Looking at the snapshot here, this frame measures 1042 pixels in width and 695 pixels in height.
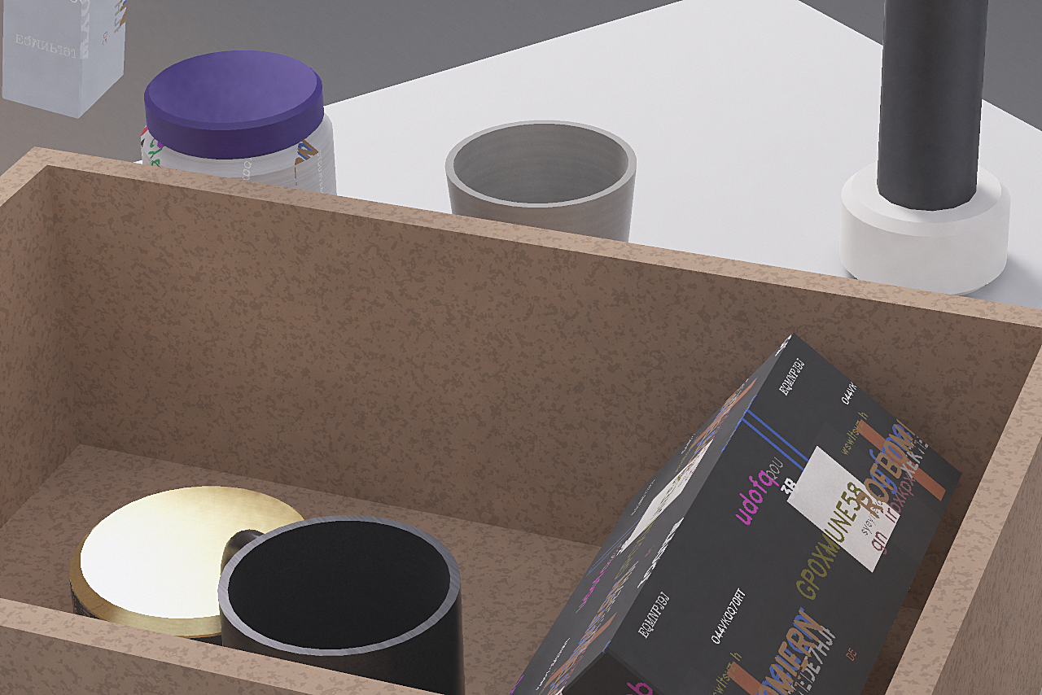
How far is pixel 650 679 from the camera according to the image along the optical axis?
0.791 meters

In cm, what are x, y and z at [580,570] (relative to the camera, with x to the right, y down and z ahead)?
(2.1, 7.8, 102.0)

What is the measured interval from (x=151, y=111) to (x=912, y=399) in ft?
1.029

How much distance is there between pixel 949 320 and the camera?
93.6cm

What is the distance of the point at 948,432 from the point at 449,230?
0.589ft

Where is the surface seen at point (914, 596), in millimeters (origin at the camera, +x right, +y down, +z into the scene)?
(133, 84, 993)

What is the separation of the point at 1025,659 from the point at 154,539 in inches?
11.37

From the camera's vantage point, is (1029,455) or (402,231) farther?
(402,231)

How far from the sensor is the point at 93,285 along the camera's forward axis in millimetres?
1058

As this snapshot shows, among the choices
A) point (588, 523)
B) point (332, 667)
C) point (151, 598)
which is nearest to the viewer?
point (332, 667)

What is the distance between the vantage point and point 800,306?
3.128ft

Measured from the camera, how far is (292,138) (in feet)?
3.566

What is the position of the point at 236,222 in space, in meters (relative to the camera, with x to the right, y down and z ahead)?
(-0.099, -0.043, 1.020)

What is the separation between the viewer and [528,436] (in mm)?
1020

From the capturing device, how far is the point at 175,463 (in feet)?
3.559

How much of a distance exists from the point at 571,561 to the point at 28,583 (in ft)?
0.619

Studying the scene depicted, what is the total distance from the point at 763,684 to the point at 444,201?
0.486 metres

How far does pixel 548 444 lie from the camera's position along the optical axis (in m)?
1.018

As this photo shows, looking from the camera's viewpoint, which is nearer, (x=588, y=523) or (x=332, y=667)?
(x=332, y=667)

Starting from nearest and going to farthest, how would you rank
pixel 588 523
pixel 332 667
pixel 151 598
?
pixel 332 667, pixel 151 598, pixel 588 523

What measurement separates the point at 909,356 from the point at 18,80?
468mm

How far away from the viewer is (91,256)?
1.051 metres
